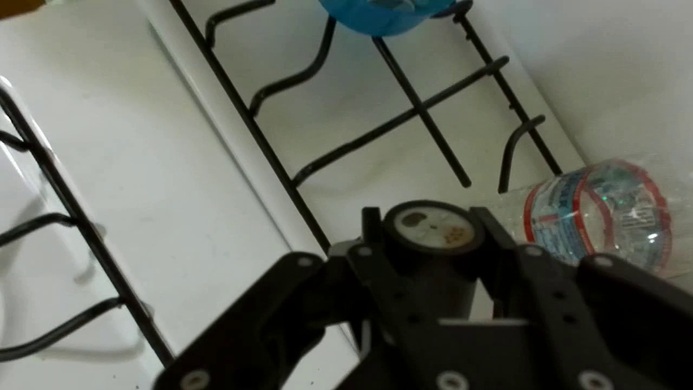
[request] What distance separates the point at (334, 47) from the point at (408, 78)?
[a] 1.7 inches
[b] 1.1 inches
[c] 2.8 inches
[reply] [c] 2.8 inches
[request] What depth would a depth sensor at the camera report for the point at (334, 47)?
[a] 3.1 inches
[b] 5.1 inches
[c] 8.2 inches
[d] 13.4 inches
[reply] [d] 13.4 inches
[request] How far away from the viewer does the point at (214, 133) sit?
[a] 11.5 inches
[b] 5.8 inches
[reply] [a] 11.5 inches
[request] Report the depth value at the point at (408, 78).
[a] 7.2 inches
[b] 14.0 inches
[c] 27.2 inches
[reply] [b] 14.0 inches
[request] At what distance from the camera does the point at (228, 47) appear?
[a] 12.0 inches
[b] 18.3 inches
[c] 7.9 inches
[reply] [a] 12.0 inches
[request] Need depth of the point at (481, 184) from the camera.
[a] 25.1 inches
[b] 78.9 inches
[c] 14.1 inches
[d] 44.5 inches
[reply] [c] 14.1 inches
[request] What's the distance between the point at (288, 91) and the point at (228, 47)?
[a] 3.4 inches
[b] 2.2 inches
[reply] [b] 2.2 inches
